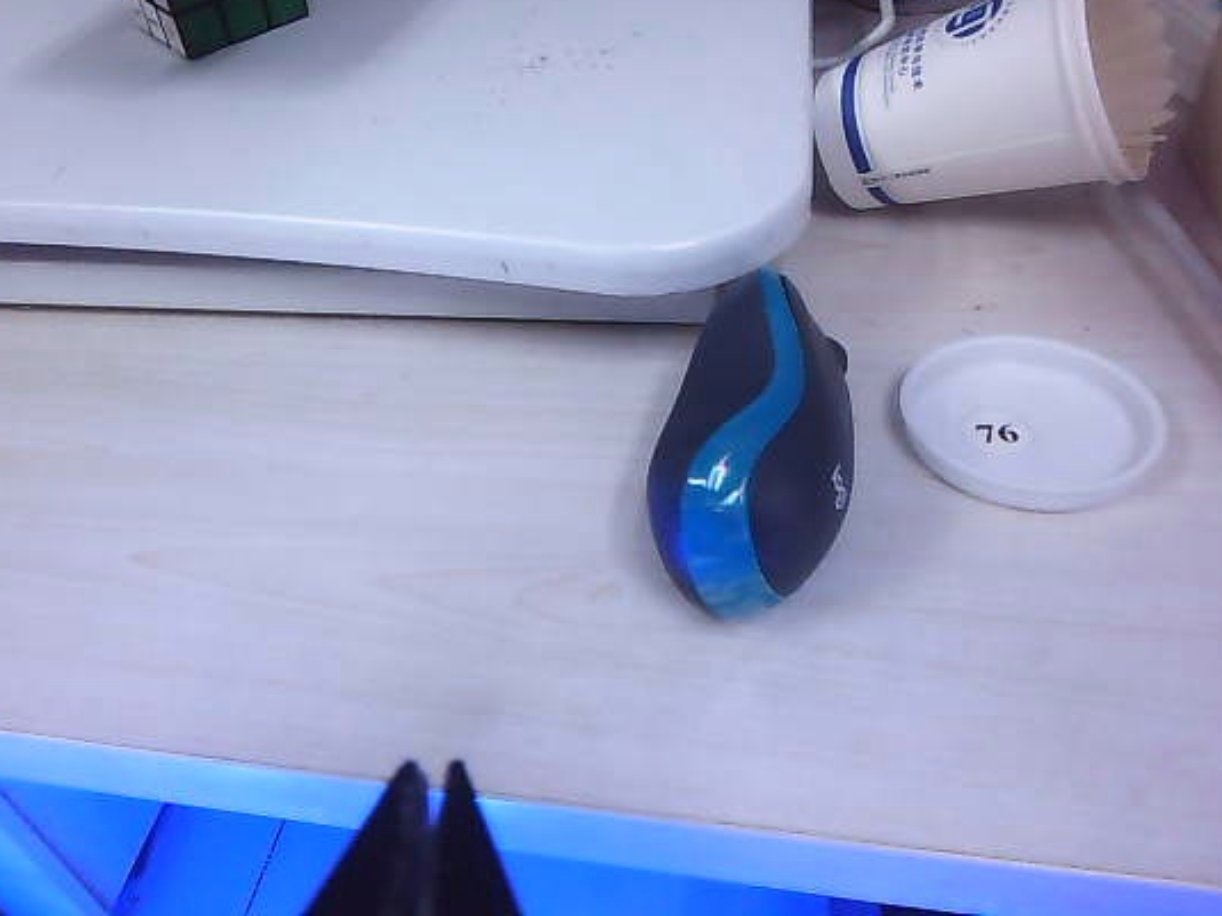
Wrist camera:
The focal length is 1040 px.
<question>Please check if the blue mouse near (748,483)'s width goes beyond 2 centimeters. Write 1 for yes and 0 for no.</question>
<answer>1</answer>
